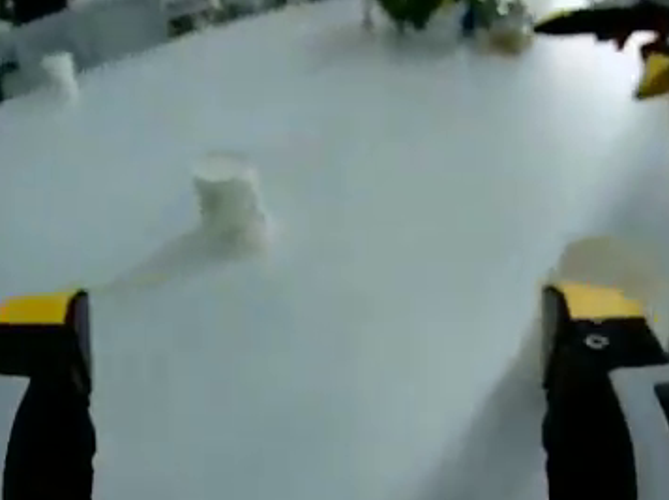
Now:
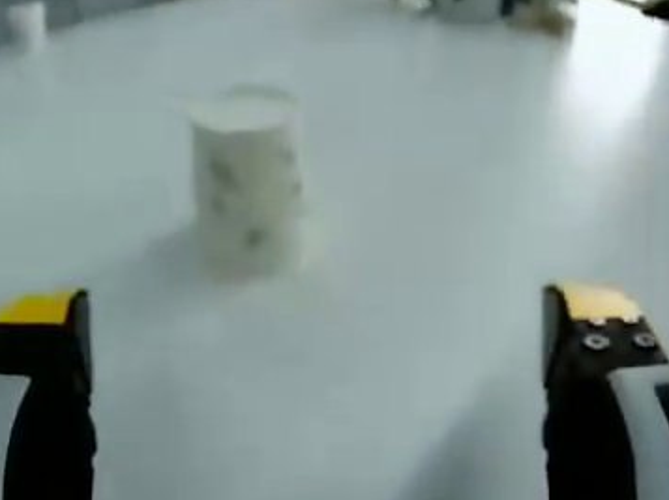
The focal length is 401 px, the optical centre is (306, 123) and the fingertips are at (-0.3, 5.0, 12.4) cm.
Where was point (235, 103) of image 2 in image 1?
[218, 164]
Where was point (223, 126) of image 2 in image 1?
[211, 177]
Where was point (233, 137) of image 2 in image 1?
[216, 184]
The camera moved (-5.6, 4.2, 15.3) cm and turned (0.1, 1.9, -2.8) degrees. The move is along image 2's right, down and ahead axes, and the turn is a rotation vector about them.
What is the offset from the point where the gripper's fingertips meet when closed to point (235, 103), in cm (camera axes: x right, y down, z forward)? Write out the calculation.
In image 1: (218, 164)
Lens distortion: small
Corrected for the turn = (218, 164) rotated by (-0.1, -1.9, 2.8) degrees = (202, 160)
Disparity in y = 160 - 103 = 57 px
Pixels from centre = 160 - 123 = 37 px
Depth = (focal length × move down - pixels from centre × move ahead) / disparity = (401 × 4.2 - 37 × 15.3) / 57 = (1684.2 - 566.1) / 57 = 1118.1 / 57 = 19.6 cm
Right of the camera = (x - centre x) × depth / focal length = (235 - 306) × 19.6 / 401 = -3.5 cm
Down from the camera = (y - centre y) × depth / focal length = (103 - 123) × 19.6 / 401 = -1.0 cm
From the fingertips = (right, down, depth) - fingertips = (-3.5, -1.0, 19.6) - (-0.3, 5.0, 12.4) = (-3.2, -6.0, 7.2) cm
Between the fingers? no
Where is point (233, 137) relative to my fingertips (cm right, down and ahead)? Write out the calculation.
In image 1: (216, 184)
Lens distortion: too large to triangulate
Estimated depth ≈ 17.0 cm
Right of the camera = (x - centre x) × depth / focal length = (233 - 306) × 17.0 / 401 = -3.1 cm
Down from the camera = (y - centre y) × depth / focal length = (137 - 123) × 17.0 / 401 = 0.6 cm
From the fingertips = (right, down, depth) - fingertips = (-3.1, 0.6, 17.0) - (-0.3, 5.0, 12.4) = (-2.8, -4.4, 4.6) cm
Between the fingers? no
